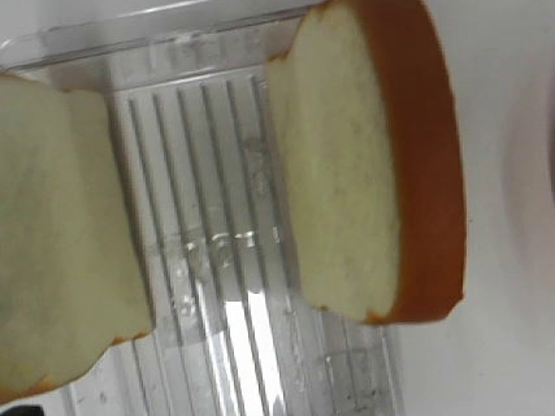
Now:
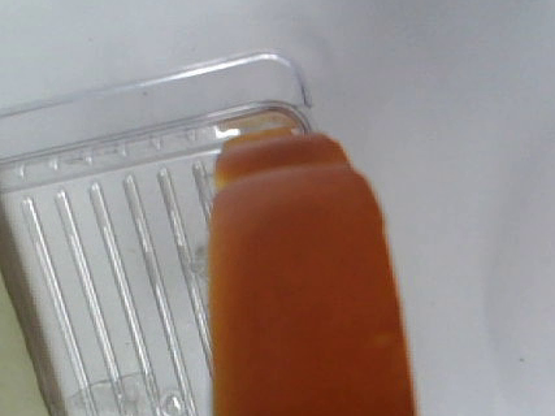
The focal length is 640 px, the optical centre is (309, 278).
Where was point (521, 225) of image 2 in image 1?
[472, 125]
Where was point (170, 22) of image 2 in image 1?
out of view
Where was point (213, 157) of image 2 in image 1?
[264, 71]
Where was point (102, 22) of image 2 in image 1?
out of view
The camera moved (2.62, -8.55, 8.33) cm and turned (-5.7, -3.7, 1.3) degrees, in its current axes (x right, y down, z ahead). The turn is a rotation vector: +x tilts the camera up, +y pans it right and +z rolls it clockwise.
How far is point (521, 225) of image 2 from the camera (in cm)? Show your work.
Same point in image 1: (472, 125)
Lens distortion: small
With the camera's turn undone = (472, 125) rotated by (5.7, 3.7, -1.3) degrees = (518, 48)
Parallax in y = 48 - 225 = -177 px
Pixels from centre = 48 - 278 = -230 px
Depth = (focal length * move down - pixels from centre * move ahead) / parallax = (640 * (-8.55) - (-230) * 8.33) / (-177) = (-5472 - (-1915.9)) / (-177) = -3556.1 / (-177) = 20.1 cm
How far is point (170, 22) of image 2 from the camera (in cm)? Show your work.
Same point in image 1: out of view, so can't triangulate
Estimated depth ~ 19.5 cm
